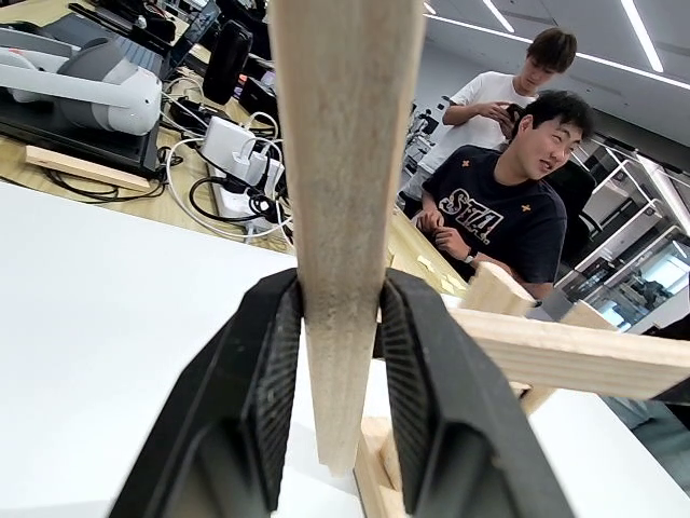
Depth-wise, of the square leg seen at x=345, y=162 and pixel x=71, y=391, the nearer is the square leg seen at x=345, y=162.
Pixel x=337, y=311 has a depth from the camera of 9.1 cm.
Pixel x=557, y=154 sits 95.4 cm from the camera.
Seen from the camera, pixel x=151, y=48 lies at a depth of 88.5 cm.
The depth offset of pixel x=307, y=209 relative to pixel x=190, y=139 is -53.6 cm.
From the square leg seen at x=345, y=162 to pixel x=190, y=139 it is 65.1 cm.
